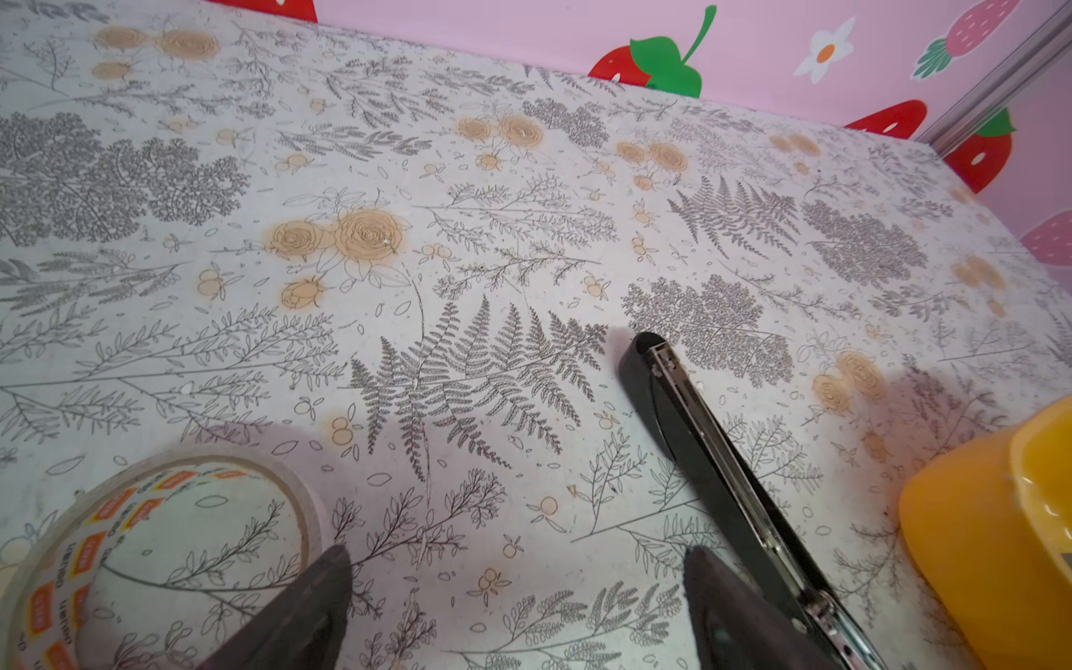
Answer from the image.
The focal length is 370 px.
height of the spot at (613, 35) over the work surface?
around 2.4cm

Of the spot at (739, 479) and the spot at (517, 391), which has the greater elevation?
the spot at (739, 479)

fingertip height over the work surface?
around 8.9cm

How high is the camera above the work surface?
around 19.3cm

